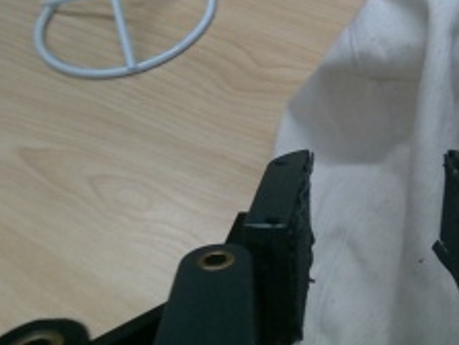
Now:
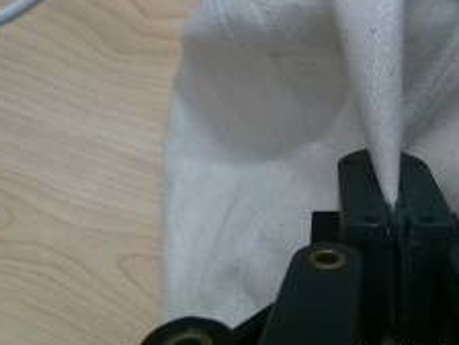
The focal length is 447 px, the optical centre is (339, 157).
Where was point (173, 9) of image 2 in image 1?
[279, 61]
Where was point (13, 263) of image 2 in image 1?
[149, 237]
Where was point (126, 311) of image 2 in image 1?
hidden
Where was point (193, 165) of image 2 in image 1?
hidden
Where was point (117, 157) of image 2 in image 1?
[233, 164]
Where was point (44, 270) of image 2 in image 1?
[172, 243]
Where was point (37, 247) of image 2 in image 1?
[168, 226]
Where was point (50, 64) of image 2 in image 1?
[185, 96]
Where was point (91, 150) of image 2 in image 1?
[213, 159]
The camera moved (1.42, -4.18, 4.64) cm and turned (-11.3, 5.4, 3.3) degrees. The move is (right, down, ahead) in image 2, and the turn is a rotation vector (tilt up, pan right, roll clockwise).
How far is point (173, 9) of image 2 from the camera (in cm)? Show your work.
Match in image 1: (279, 61)
Lens distortion: small
Corrected for the turn = (279, 61) rotated by (11.3, -5.4, -3.3) degrees = (221, -34)
Shift in x = 221 - 173 = 48 px
Pixels from centre = 221 - 339 = -118 px
Depth = (focal length * move right - pixels from centre * move ahead) / shift = (447 * 1.42 - (-118) * 4.64) / 48 = (634.74 - (-547.52)) / 48 = 1182.26 / 48 = 24.6 cm
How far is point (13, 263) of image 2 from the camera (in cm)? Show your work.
Match in image 1: (149, 237)
Lens distortion: small
Corrected for the turn = (149, 237) rotated by (11.3, -5.4, -3.3) degrees = (104, 162)
Shift in y = 162 - 263 = -101 px
Pixels from centre = 162 - 157 = 5 px
Depth = (focal length * move down - pixels from centre * move ahead) / shift = (447 * (-4.18) - 5 * 4.64) / (-101) = (-1868.46 - 23.2) / (-101) = -1891.66 / (-101) = 18.7 cm
